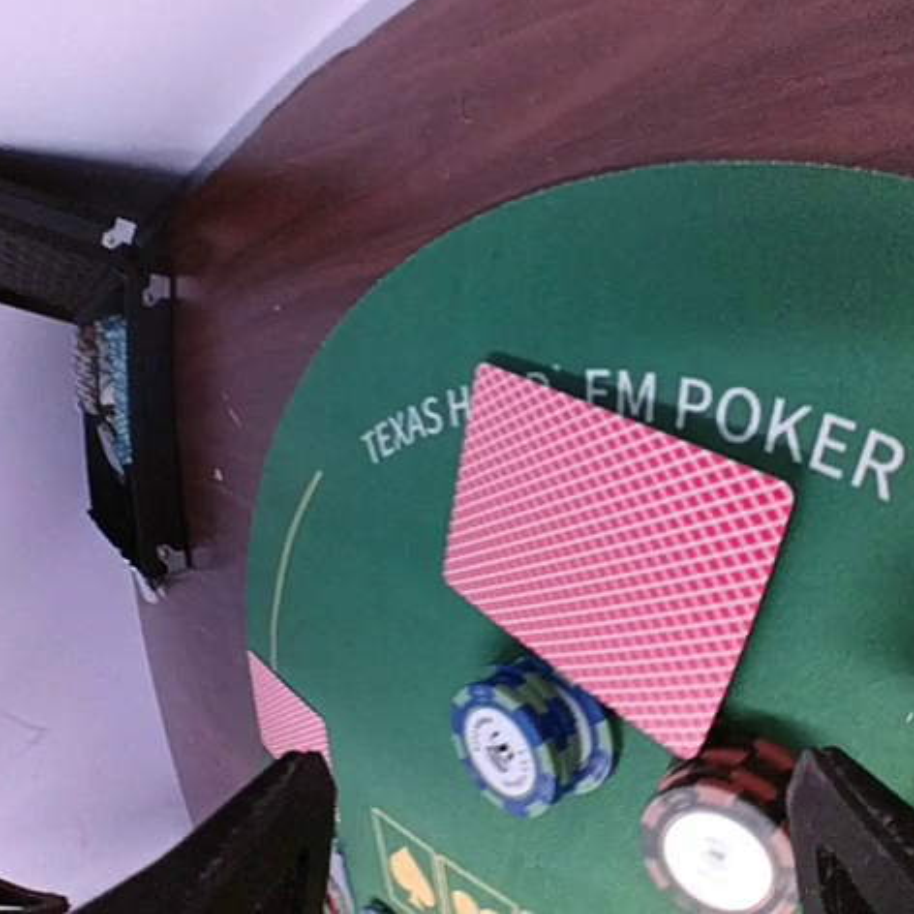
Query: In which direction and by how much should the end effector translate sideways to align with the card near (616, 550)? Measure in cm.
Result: 1.2 cm right
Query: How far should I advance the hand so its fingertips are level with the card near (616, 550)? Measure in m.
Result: about 0.056 m
